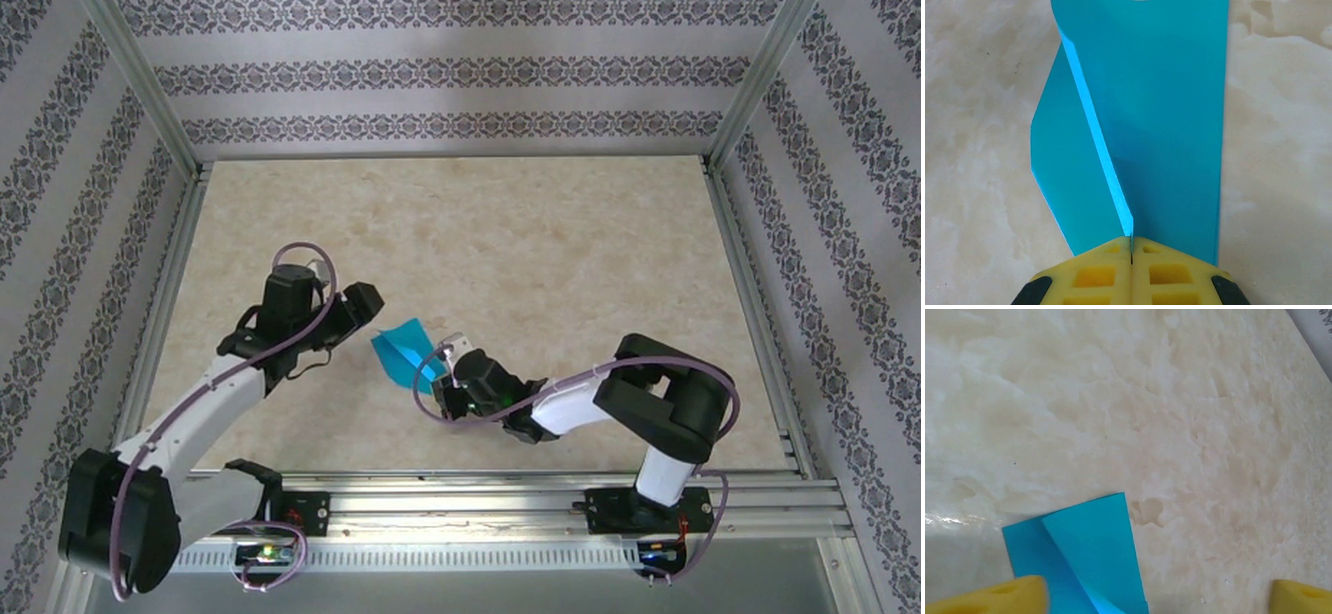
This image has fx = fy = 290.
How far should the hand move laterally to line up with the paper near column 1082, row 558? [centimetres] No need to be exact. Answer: left: 6
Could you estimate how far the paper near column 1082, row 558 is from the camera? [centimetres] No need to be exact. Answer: 22
